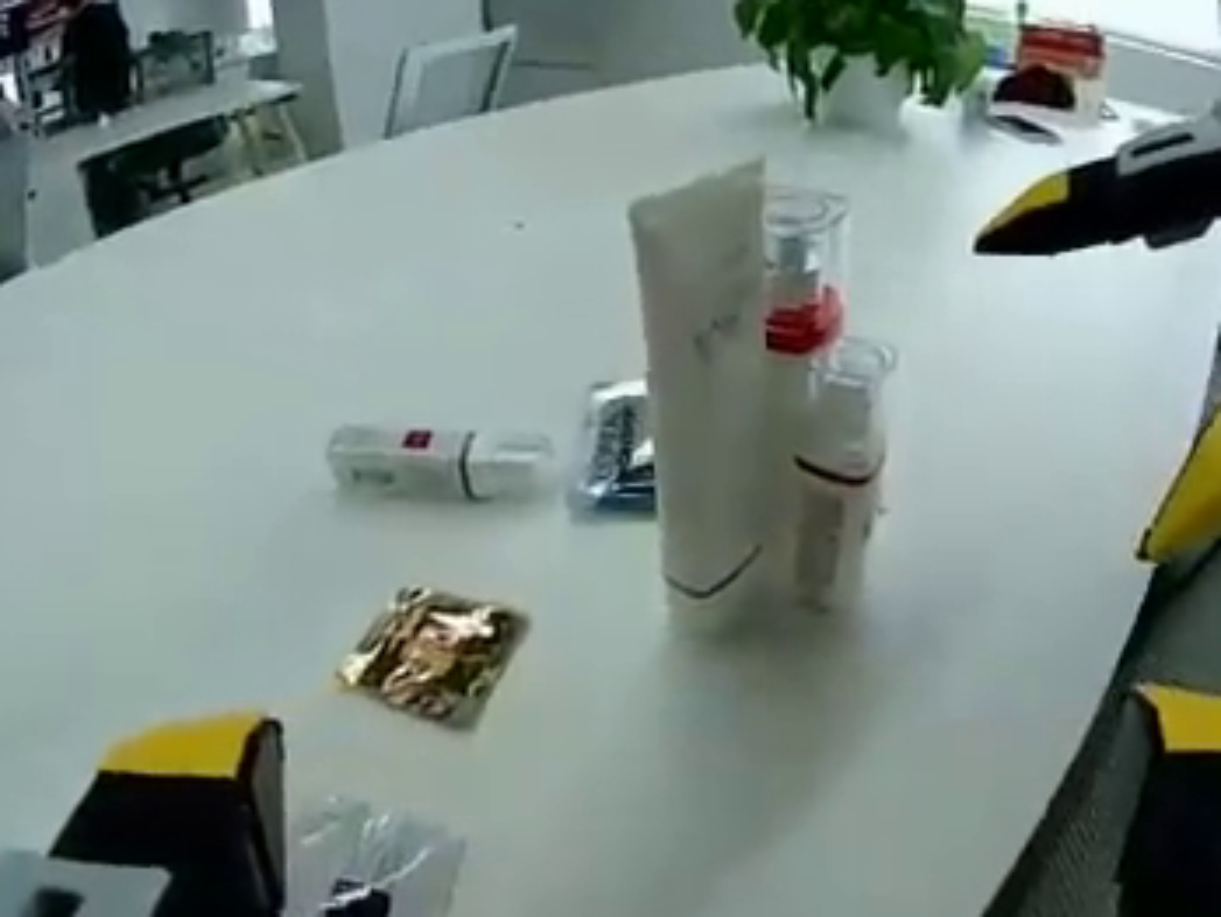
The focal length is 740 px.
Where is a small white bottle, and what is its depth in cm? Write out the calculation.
Position in the image: (844, 432)
Opposite edges: (794, 470), (881, 479)
Apparent span = sqrt((881 - 794)^2 + (479 - 470)^2) = 87 px
Physical span: about 3.2 cm
Depth = focal length * physical span / apparent span = 740 * 3.2 / 87 = 27.2 cm
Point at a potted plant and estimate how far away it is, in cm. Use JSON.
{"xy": [869, 29], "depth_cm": 94.6}
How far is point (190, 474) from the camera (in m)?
0.385
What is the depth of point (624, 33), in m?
3.044
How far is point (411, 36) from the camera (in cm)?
263.4
